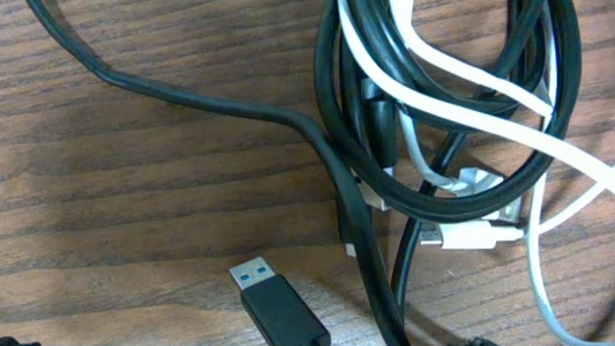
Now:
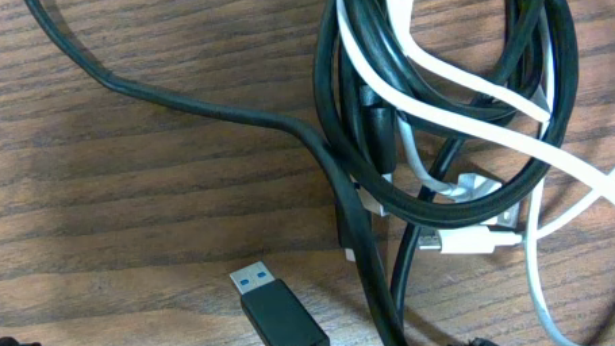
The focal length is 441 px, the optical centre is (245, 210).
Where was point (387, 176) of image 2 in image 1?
[388, 170]
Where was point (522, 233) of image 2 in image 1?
[524, 228]
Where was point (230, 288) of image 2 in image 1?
[230, 283]
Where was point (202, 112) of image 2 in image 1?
[201, 107]
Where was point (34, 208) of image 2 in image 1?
[32, 204]
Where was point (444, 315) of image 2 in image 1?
[444, 311]
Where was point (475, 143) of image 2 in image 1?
[477, 138]
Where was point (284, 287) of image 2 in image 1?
[284, 282]
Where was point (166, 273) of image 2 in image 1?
[166, 269]
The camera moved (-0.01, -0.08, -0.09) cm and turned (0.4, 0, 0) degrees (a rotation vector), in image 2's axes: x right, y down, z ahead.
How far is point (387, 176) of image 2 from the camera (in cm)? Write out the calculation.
Same point in image 1: (388, 170)
Lens distortion: small
Without the rotation = (388, 170) rotated by (-0.4, 0, 0) degrees = (388, 173)
Parallax in y = 173 − 176 = -3 px, too small to triangulate
Depth by eye ≈ 12.8 cm
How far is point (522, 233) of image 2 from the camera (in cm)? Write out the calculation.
Same point in image 1: (524, 228)
Lens distortion: small
Without the rotation = (524, 228) rotated by (-0.4, 0, 0) degrees = (524, 231)
Parallax in x = 524 − 522 = 2 px, too small to triangulate
Depth by eye ≈ 14.5 cm
